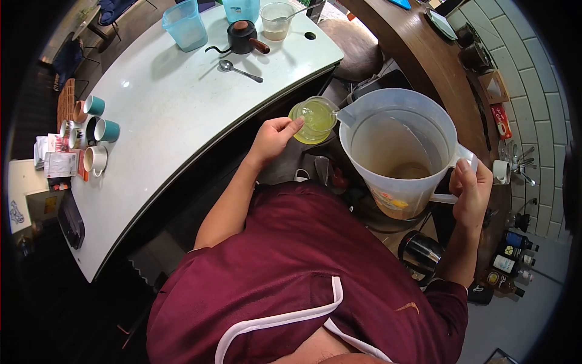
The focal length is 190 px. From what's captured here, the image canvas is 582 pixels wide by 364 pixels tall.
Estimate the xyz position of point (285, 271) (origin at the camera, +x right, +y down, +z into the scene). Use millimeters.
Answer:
(-8, 88, 183)

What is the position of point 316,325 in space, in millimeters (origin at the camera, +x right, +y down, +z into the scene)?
(20, 119, 128)

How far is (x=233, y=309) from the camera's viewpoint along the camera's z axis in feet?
0.467

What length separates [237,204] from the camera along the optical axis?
0.339 meters

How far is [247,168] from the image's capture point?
0.337m

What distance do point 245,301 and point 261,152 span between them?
0.255 m

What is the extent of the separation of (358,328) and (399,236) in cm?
74.6

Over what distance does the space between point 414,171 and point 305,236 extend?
0.939 ft

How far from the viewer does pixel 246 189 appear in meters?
0.347

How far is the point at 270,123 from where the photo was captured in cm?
34.2

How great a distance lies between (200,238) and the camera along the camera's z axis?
1.112ft

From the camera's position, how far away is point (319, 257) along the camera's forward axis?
0.717ft

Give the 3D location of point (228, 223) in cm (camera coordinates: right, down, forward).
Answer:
(-12.2, 6.7, 32.9)

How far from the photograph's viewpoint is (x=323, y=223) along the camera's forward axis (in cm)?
30.8

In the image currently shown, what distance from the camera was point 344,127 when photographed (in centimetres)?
26.5

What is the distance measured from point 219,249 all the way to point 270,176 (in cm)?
120.6
